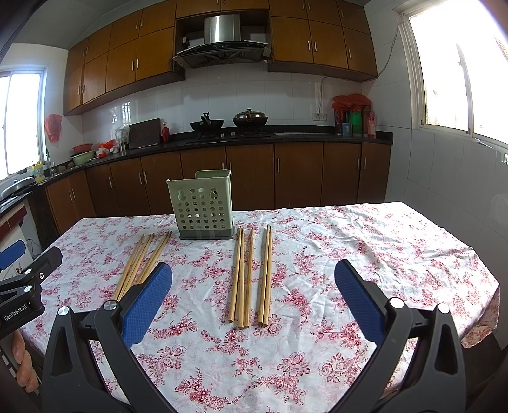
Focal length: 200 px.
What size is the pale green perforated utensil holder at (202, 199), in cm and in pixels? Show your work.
Physical size: about 15.7 cm
Edges: (198, 171), (202, 239)
Size in the image = sqrt((202 - 198)^2 + (239 - 171)^2) = 68 px
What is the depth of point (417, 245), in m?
0.34
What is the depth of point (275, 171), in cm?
157.6
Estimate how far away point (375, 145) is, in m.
1.50
